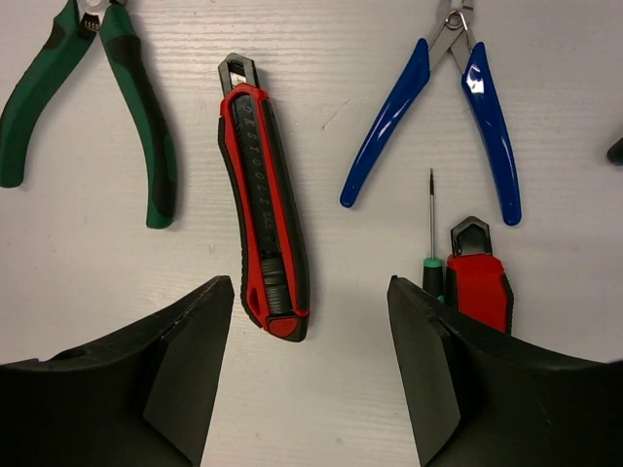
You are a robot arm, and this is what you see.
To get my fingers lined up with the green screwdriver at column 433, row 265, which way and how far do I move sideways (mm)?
That's 67 millimeters to the right.
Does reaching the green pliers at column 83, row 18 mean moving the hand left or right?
For the green pliers at column 83, row 18, it's left.
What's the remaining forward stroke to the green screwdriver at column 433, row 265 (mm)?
The green screwdriver at column 433, row 265 is 39 millimeters ahead.
